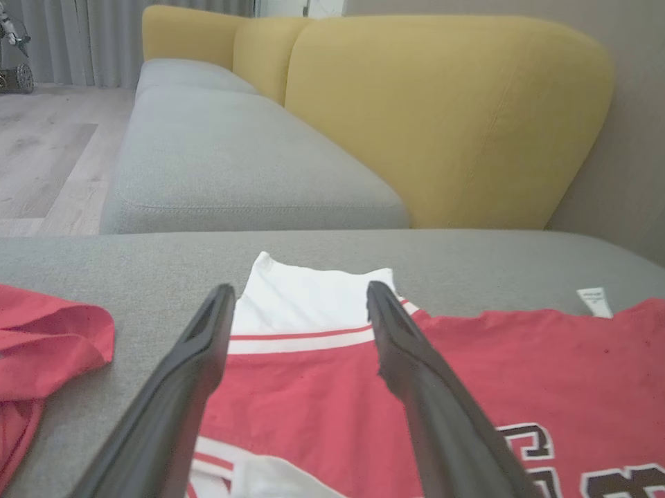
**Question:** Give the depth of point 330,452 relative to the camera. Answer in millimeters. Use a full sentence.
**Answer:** The depth of point 330,452 is 178 millimeters.

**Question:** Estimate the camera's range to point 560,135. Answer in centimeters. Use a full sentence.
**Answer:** The estimated depth of point 560,135 from the camera is 65 centimeters.

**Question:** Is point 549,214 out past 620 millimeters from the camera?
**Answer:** Yes

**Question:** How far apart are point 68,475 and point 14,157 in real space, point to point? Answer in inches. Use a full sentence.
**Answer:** The distance of point 68,475 from point 14,157 is about 68 inches.

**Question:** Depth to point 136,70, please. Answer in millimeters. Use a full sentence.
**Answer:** The distance from the camera to point 136,70 is 2887 millimeters.

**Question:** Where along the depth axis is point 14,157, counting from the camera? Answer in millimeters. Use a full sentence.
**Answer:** The range from the camera to point 14,157 is 1278 millimeters.

